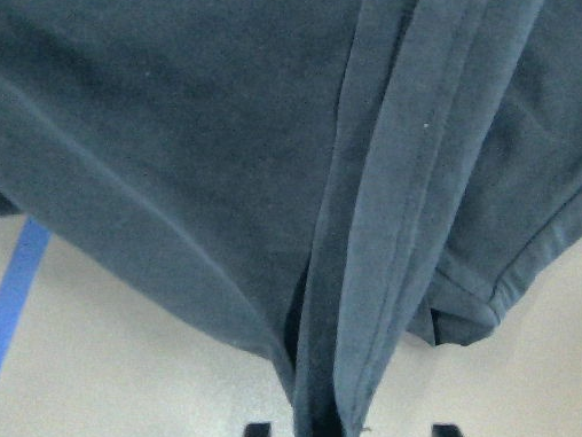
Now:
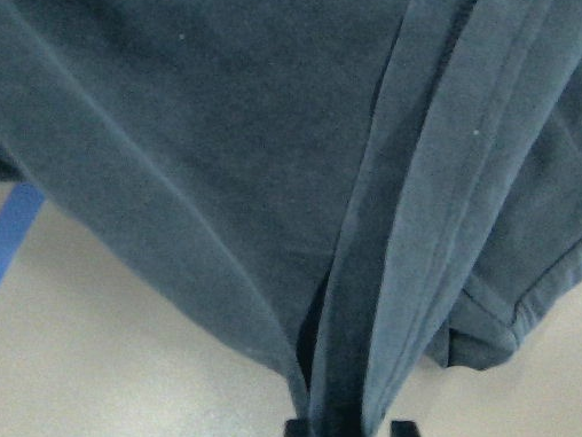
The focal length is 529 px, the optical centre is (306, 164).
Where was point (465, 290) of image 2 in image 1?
[442, 272]
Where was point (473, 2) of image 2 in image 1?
[415, 3]
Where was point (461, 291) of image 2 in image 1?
[435, 273]
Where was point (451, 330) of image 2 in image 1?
[433, 310]
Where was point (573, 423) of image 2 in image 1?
[571, 388]
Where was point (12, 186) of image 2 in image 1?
[23, 219]
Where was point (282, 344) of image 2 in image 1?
[271, 335]
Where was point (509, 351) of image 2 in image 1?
[489, 326]
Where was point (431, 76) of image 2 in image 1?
[384, 76]
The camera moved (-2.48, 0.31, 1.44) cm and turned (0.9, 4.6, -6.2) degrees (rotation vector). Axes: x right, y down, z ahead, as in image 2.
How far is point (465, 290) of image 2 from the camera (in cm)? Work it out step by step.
In image 1: (442, 272)
Lens distortion: small
Corrected for the turn = (442, 272) rotated by (-0.9, -4.6, 6.2) degrees = (385, 290)
Disparity in x = 385 - 465 = -80 px
Pixels from centre = 385 - 306 = 79 px
Depth = (focal length × move right - pixels from centre × move ahead) / disparity = (529 × (-2.48) - 79 × 1.44) / (-80) = (-1311.92 - 113.76) / (-80) = -1425.68 / (-80) = 17.8 cm
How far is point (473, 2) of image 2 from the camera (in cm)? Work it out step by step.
In image 1: (415, 3)
Lens distortion: small
Corrected for the turn = (415, 3) rotated by (-0.9, -4.6, 6.2) degrees = (387, 24)
Disparity in x = 387 - 473 = -86 px
Pixels from centre = 387 - 306 = 81 px
Depth = (focal length × move right - pixels from centre × move ahead) / disparity = (529 × (-2.48) - 81 × 1.44) / (-86) = (-1311.92 - 116.64) / (-86) = -1428.56 / (-86) = 16.6 cm
